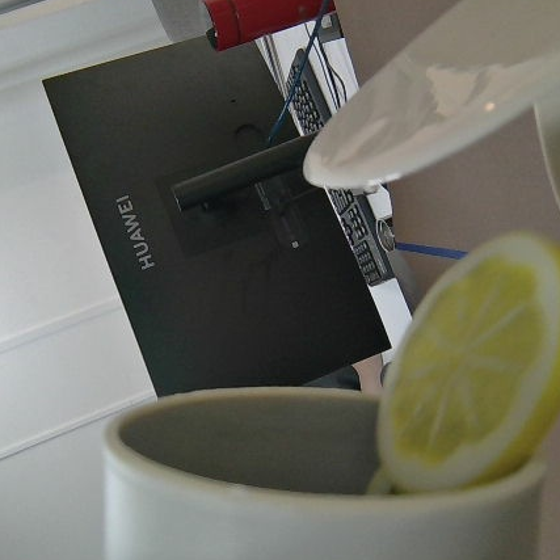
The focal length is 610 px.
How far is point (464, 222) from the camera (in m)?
0.574
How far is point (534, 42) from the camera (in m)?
0.137
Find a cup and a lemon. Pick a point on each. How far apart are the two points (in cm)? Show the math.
Cup: at (240, 516), depth ≈ 8.6 cm
Lemon: at (481, 371), depth ≈ 12.5 cm
Offset in the image plane ≈ 5.2 cm
Depth offset = 12.5 - 8.6 = 3.9 cm
Straight-line distance = √(offset in the image plane² + depth offset²) = √(5.2² + 3.9²) = 6.5 cm
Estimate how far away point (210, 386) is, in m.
0.779
